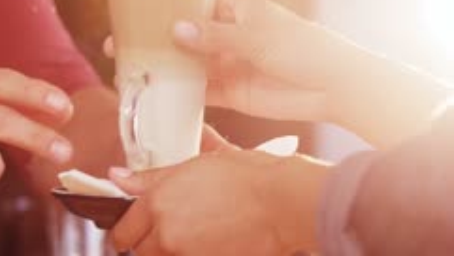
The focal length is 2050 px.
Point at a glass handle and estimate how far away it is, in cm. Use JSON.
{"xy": [132, 119], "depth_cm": 154.5}
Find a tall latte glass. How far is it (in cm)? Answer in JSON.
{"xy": [159, 64], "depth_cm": 154.6}
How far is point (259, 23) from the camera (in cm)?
161.5
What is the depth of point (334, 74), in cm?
162.8
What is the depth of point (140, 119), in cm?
154.9
